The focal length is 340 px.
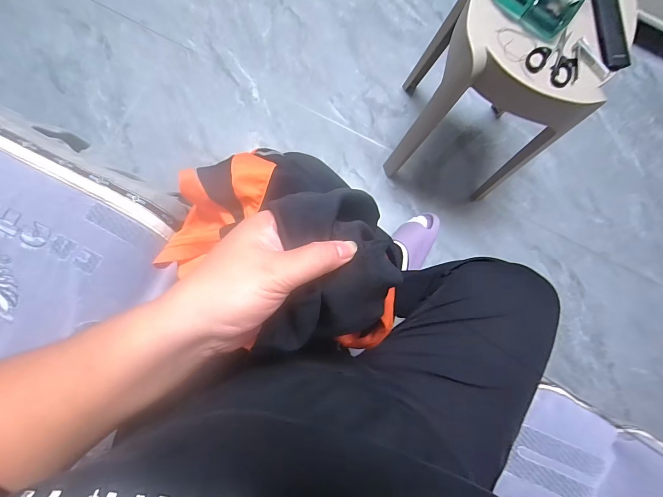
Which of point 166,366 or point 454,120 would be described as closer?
point 166,366

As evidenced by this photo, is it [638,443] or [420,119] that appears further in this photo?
[420,119]

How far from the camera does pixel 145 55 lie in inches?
37.53

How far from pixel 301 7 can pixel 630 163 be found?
1.16 m

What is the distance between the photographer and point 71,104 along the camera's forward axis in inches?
36.30

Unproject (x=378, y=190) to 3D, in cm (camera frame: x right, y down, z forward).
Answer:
(13.5, -16.6, 97.1)

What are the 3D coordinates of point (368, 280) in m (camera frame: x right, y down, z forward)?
(0.026, 0.023, 0.239)

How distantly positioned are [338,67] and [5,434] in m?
1.07

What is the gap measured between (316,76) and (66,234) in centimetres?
80.4

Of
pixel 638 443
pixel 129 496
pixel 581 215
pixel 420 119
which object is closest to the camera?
pixel 129 496

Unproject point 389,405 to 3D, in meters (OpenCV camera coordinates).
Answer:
(0.051, 0.139, 0.299)

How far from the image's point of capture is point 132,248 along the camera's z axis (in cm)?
49.7

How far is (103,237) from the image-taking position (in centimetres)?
48.2

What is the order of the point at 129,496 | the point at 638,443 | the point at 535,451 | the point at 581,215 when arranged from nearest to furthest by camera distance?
the point at 129,496
the point at 535,451
the point at 638,443
the point at 581,215

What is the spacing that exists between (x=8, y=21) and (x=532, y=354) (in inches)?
58.40

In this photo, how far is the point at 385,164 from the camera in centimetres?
95.9

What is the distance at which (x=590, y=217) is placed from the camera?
105.0 cm

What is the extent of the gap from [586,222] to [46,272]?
1320 mm

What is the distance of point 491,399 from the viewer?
45.0cm

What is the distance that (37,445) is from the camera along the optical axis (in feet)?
0.66

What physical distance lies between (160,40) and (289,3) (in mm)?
394

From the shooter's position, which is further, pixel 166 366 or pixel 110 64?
pixel 110 64

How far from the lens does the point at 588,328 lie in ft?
3.14
